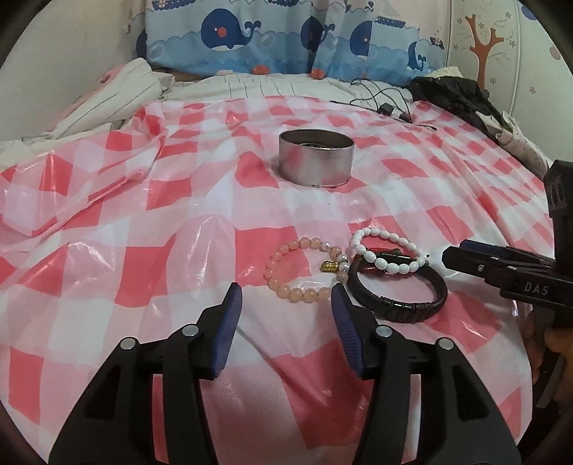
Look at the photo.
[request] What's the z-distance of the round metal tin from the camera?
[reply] 23 cm
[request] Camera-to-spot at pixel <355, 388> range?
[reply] 9 cm
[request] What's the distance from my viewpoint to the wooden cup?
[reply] Can't see any wooden cup
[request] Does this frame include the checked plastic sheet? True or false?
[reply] True
